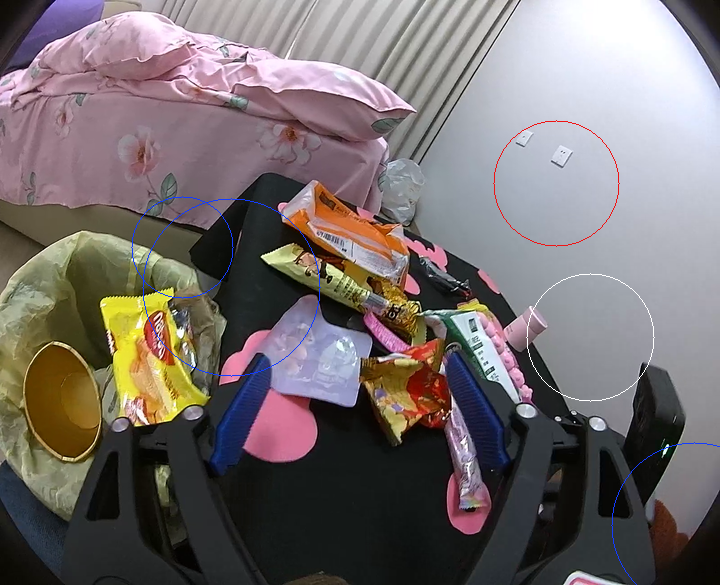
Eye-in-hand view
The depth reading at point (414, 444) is 0.18 m.
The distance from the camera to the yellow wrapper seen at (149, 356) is 0.14 m.
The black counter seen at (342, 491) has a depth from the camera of 0.13 m.
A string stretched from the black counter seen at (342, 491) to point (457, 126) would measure 2.21 m.
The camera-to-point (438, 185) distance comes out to 1.79 m.
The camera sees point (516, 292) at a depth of 0.97 m.
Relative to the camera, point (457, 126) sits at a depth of 1.72 m.
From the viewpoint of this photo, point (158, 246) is 0.51 m away.
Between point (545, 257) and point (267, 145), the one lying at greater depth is point (545, 257).
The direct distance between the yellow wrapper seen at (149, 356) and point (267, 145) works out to 0.40 m.
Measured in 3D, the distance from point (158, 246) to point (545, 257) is 1.22 m.
